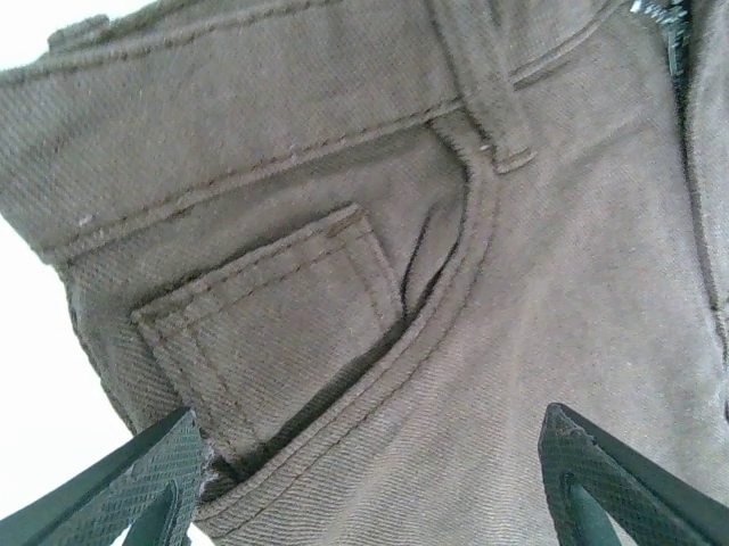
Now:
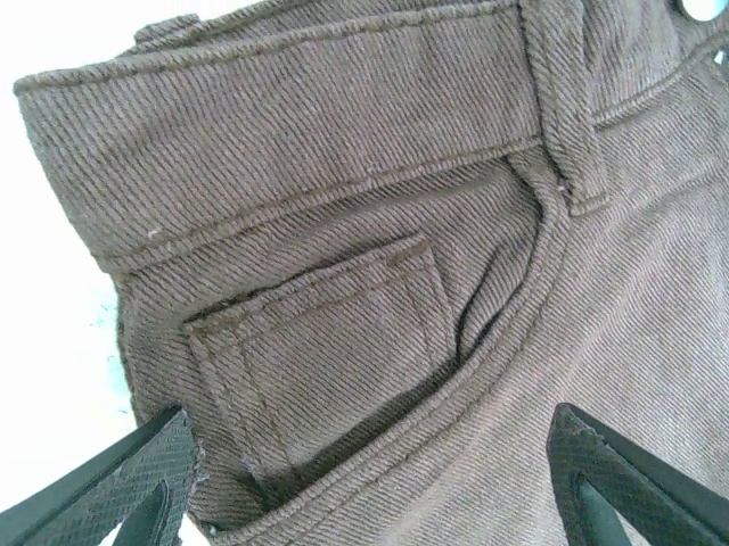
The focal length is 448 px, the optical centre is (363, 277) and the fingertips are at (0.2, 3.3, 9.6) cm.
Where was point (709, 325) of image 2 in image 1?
[655, 269]
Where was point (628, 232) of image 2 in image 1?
[559, 185]
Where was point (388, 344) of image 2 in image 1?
[337, 312]
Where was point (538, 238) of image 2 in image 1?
[467, 198]
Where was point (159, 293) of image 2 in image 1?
[97, 278]
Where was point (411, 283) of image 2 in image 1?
[351, 252]
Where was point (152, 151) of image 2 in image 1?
[74, 147]
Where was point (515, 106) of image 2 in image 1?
[428, 73]
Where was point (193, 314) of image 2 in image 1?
[136, 299]
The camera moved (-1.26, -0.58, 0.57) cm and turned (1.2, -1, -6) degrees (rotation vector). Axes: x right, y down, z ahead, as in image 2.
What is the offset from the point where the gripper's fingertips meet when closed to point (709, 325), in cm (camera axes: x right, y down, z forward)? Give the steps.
In image 1: (655, 269)
Lens distortion: small
With the camera's turn undone = (655, 269) rotated by (-1.2, 1, 6) degrees = (665, 310)
Parallax in x = 665 - 709 = -44 px
Pixels from centre = 665 - 363 = 302 px
Depth = (focal length × move right - pixels from centre × move ahead) / parallax = (448 × (-1.26) - 302 × 0.57) / (-44) = (-564.48 - 172.14) / (-44) = -736.62 / (-44) = 16.7 cm
Right of the camera ≈ 13.1 cm
Down from the camera ≈ 1.8 cm
Offset = (right, down, depth) - fingertips = (13.1, 1.8, 16.7) - (0.2, 3.3, 9.6) = (12.9, -1.5, 7.1) cm
Between the fingers? no
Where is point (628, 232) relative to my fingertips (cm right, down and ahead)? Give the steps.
In image 1: (559, 185)
Lens distortion: small
With the camera's turn undone = (559, 185) rotated by (-1.2, 1, 6) degrees = (576, 215)
Parallax in x = 576 - 628 = -52 px
Pixels from centre = 576 - 363 = 213 px
Depth = (focal length × move right - pixels from centre × move ahead) / parallax = (448 × (-1.26) - 213 × 0.57) / (-52) = (-564.48 - 121.41) / (-52) = -685.89 / (-52) = 13.2 cm
Right of the camera = (x - centre x) × depth / focal length = (628 - 363) × 13.2 / 448 = 7.8 cm
Down from the camera = (y - centre y) × depth / focal length = (232 - 277) × 13.2 / 448 = -1.3 cm
Offset = (right, down, depth) - fingertips = (7.8, -1.3, 13.2) - (0.2, 3.3, 9.6) = (7.6, -4.6, 3.6) cm
Between the fingers? no
